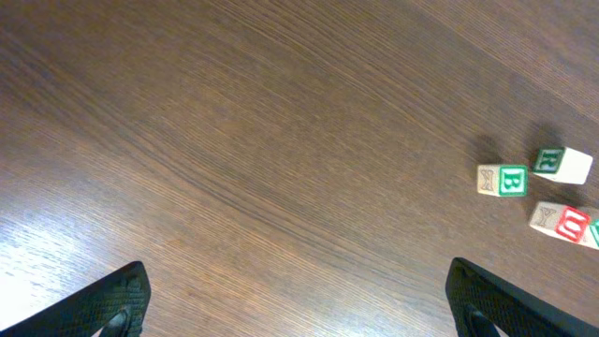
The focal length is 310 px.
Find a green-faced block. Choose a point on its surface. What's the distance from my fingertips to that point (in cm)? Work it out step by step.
Where the fingertips would meet: pixel (297, 276), depth ~ 9.5 cm
Green-faced block: pixel (512, 172), depth ~ 29.5 cm
Ahead = object depth - fingertip depth = 29.5 - 9.5 = 20.0 cm
Right of the fingertips ~ 20.9 cm
Down from the fingertips ~ -3.0 cm
Total distance = sqrt(ahead**2 + right**2 + down**2) = sqrt(20.0**2 + 20.9**2 + (-3.0)**2) = 29.1 cm
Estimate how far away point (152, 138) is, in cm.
29.2
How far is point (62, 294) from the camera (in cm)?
29.0
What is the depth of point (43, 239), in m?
0.286
